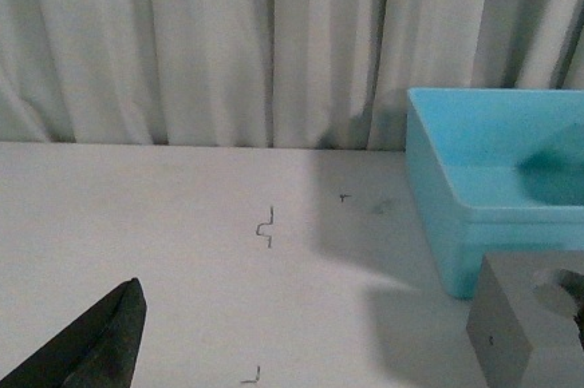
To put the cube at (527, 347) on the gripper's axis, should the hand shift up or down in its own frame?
down
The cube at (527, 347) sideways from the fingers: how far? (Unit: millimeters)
128 mm right
